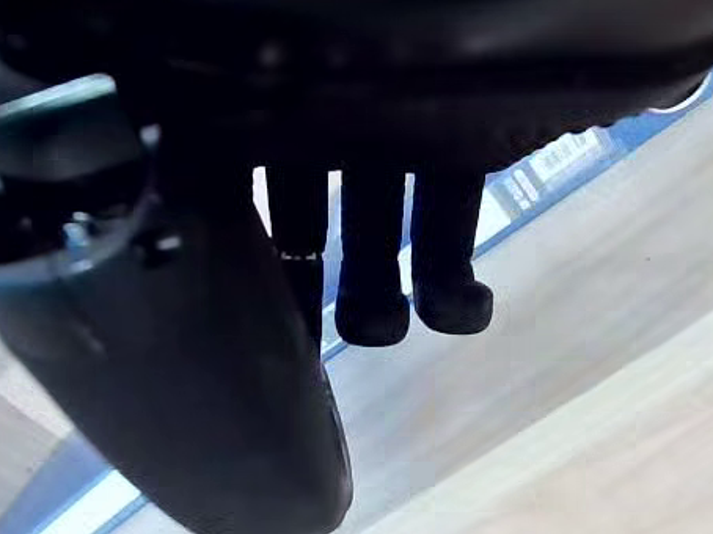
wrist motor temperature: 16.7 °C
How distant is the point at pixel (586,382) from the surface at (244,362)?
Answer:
About 93 millimeters.
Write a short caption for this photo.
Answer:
A dark robotic hand reaches over a blue and white object on a pale surface.
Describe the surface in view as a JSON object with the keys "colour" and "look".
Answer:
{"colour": "pale grey and beige", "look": "smooth with soft, wood-like streaks"}
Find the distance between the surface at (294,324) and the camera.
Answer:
About 67 millimeters.
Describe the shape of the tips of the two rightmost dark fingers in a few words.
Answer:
rounded and bulbous
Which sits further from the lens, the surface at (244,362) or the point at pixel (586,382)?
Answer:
The point at pixel (586,382).
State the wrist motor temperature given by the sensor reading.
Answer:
16.7 °C
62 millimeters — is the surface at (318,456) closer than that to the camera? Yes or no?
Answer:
No.
